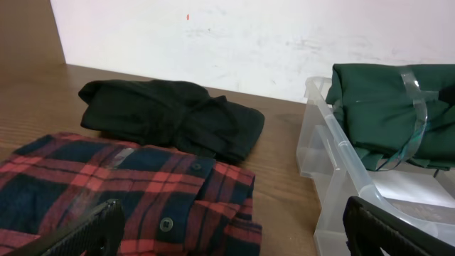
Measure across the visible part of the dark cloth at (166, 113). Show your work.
Physical size ~ 32.0 cm
Edge pixels: (79, 95), (259, 133)
Size in the image = sqrt((259 - 79)**2 + (133 - 95)**2) = 184 px
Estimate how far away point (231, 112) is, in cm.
41.3
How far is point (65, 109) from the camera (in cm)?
44.6
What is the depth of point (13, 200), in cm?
20.6
